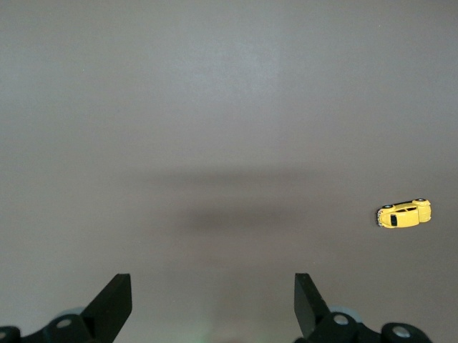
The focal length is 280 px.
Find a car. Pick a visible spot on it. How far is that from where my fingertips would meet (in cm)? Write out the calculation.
Where the fingertips would meet: pixel (213, 279), depth ≈ 16.4 cm
Car: pixel (408, 214), depth ≈ 55.5 cm
Ahead = object depth - fingertip depth = 55.5 - 16.4 = 39.1 cm
Right of the fingertips ≈ 36.8 cm
Down from the fingertips ≈ 1.7 cm
Straight-line distance = √(ahead² + right² + down²) = √(39.1² + 36.8² + 1.7²) = 53.7 cm
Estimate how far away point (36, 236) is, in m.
0.61
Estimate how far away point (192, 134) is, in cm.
55.8
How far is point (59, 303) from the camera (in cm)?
64.9
